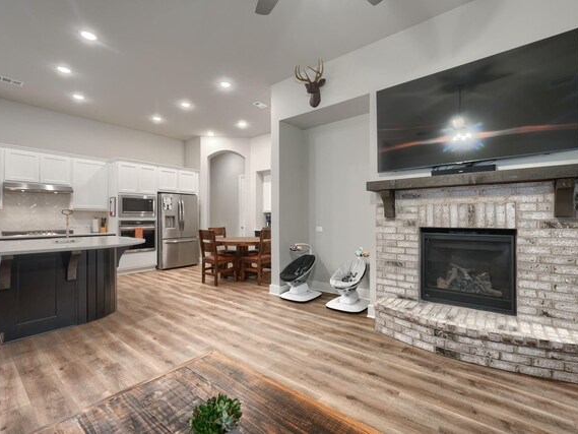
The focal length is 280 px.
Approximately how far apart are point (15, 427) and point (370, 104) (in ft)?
13.0

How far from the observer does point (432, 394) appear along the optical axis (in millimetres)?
1829

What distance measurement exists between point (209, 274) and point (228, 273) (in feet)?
1.18

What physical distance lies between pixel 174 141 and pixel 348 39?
5.73 meters

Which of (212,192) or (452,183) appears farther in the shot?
(212,192)

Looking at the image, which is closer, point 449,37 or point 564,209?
point 564,209

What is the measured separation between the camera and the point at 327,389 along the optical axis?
191 cm

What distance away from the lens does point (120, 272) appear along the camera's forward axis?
5.98 metres

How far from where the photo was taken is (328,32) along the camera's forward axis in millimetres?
3147

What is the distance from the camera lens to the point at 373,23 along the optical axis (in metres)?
2.99

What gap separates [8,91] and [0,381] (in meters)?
4.97

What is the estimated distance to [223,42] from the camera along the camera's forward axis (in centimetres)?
339

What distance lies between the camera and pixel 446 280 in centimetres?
289

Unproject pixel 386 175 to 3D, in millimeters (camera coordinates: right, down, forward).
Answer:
(1131, -481, 3184)

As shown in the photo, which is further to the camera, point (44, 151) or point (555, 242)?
point (44, 151)

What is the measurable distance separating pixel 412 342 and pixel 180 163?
7.08 m

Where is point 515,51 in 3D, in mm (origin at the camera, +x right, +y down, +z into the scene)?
(1973, -1440, 2361)

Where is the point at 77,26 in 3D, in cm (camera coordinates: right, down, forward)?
(-233, -210, 315)

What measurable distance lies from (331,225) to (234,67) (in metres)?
2.70

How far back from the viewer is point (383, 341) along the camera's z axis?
265 centimetres

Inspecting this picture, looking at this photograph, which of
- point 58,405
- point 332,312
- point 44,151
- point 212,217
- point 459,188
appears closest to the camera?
point 58,405

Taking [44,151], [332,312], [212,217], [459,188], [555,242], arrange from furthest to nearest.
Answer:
[212,217]
[44,151]
[332,312]
[459,188]
[555,242]

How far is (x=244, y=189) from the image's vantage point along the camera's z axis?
7.64m
